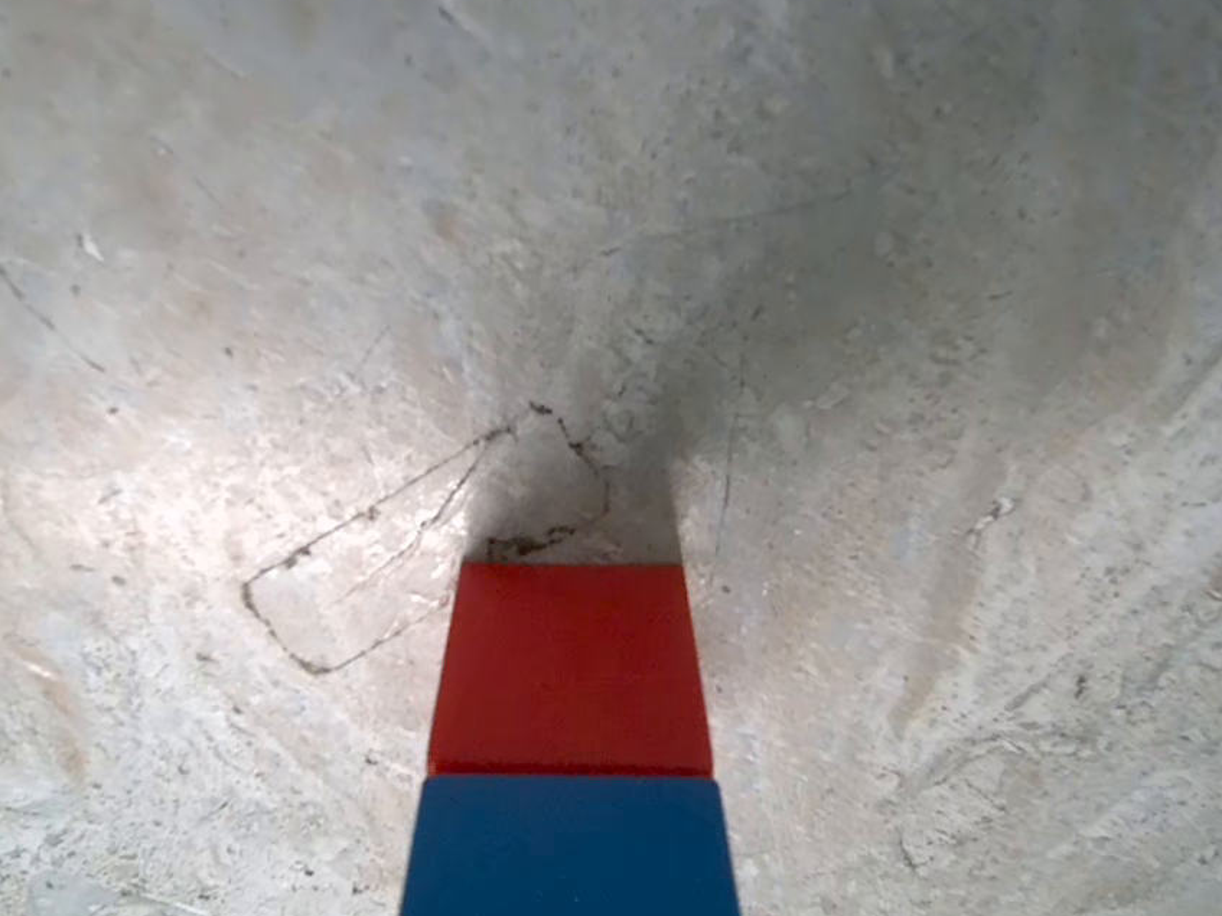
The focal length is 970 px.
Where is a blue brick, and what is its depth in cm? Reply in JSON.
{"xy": [563, 905], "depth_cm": 8.9}
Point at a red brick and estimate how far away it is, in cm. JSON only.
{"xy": [567, 667], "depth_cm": 11.9}
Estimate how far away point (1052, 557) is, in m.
0.138
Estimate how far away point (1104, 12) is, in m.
0.108
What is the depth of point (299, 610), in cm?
14.3
